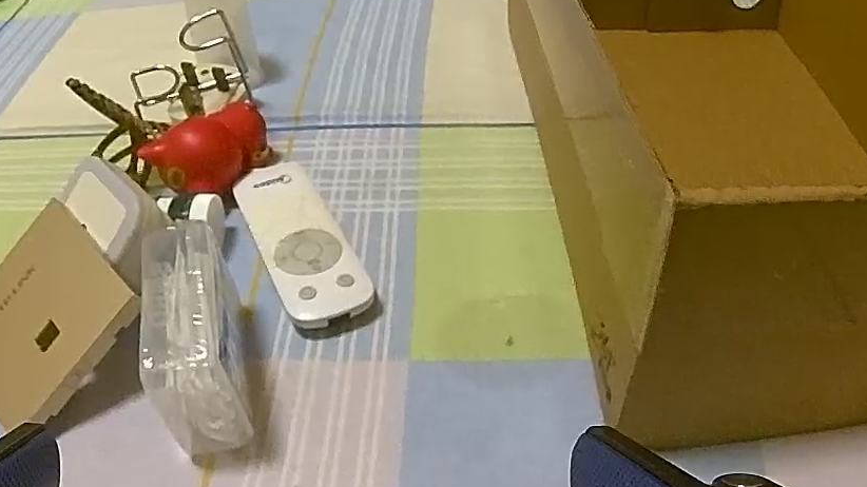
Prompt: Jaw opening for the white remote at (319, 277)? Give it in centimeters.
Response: Something like 4.1 centimeters.

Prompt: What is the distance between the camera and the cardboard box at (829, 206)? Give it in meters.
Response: It's roughly 0.197 meters from the lens.

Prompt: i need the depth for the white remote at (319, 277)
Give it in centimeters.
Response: Approximately 36.1 centimeters.

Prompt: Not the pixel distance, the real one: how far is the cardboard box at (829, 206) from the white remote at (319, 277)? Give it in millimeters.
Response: Roughly 224 millimeters.

